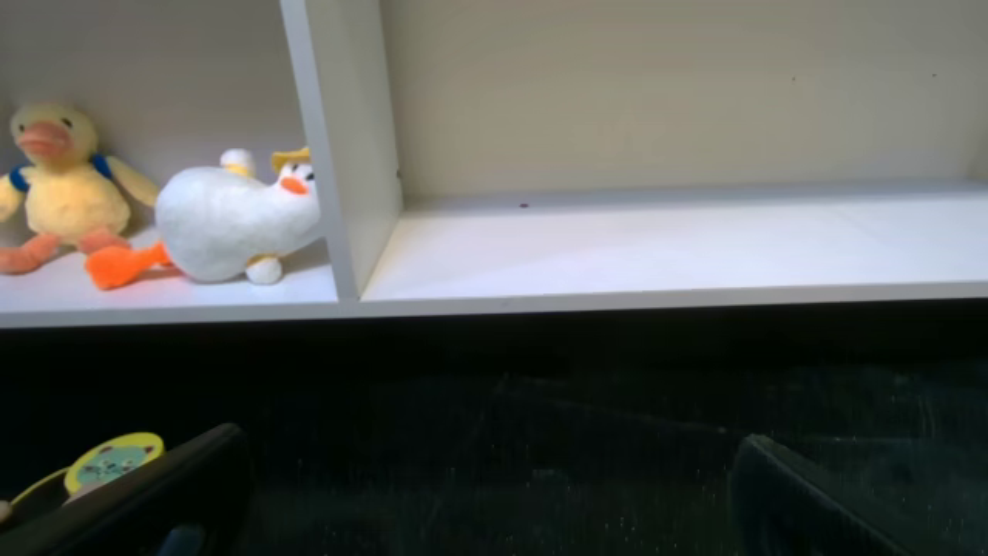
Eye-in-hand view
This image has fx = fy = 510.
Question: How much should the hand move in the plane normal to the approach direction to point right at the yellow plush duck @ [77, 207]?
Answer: It's 32.1 cm to the left and 5.7 cm down.

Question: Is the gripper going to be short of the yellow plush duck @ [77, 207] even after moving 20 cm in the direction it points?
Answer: Yes

